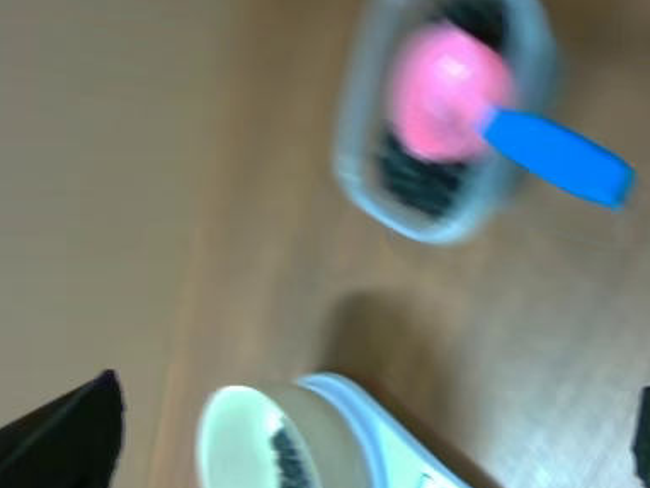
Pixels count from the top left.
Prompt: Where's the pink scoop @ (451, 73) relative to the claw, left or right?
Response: Right

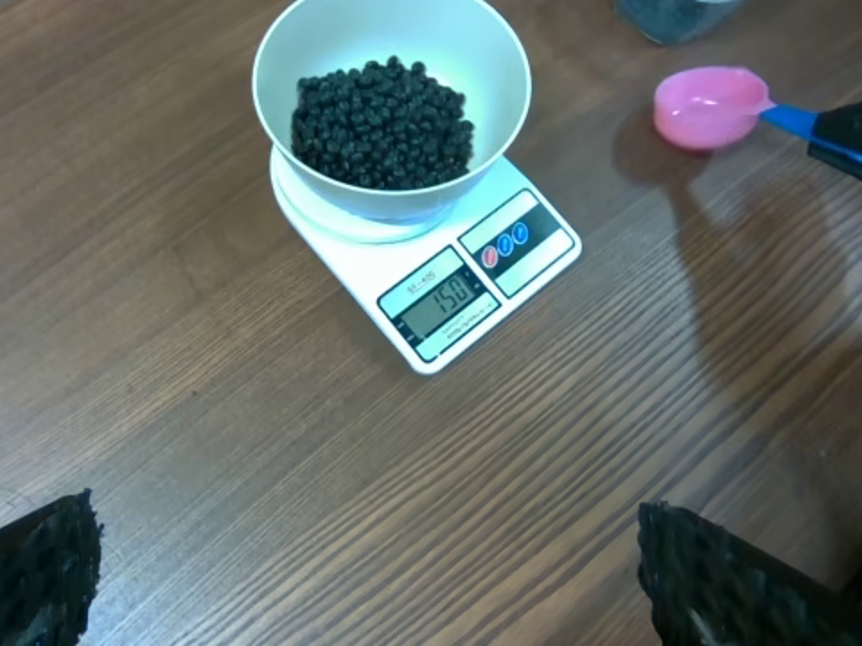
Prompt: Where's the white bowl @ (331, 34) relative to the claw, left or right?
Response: Left

